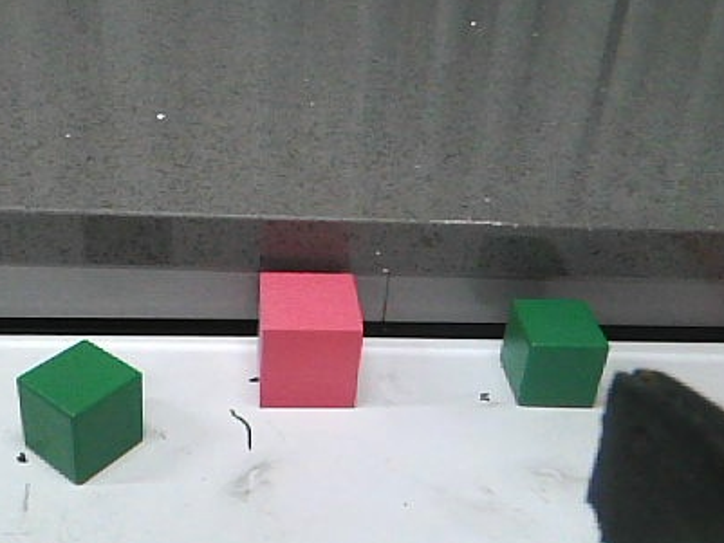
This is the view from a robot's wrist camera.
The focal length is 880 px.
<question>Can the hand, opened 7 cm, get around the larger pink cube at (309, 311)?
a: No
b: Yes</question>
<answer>b</answer>
